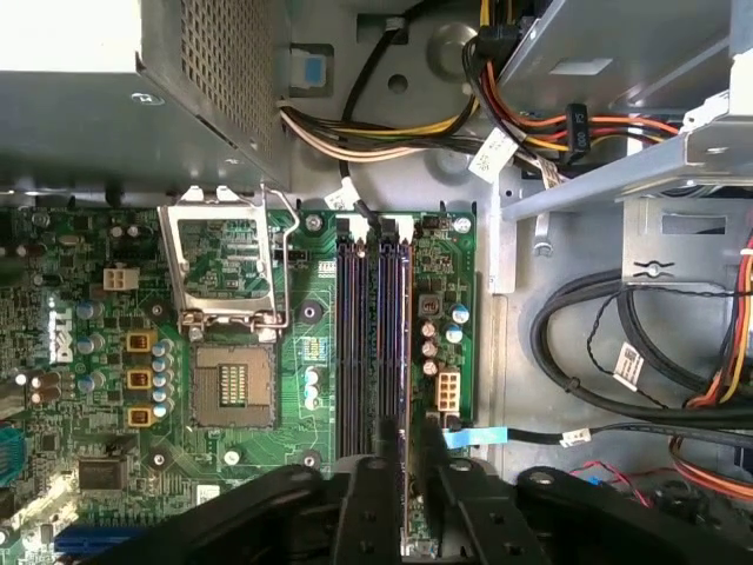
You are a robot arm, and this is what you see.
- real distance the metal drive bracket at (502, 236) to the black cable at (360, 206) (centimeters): 7.3
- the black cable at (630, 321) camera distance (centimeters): 21.4
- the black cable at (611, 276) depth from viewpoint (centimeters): 23.0
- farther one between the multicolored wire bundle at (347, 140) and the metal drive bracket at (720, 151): multicolored wire bundle
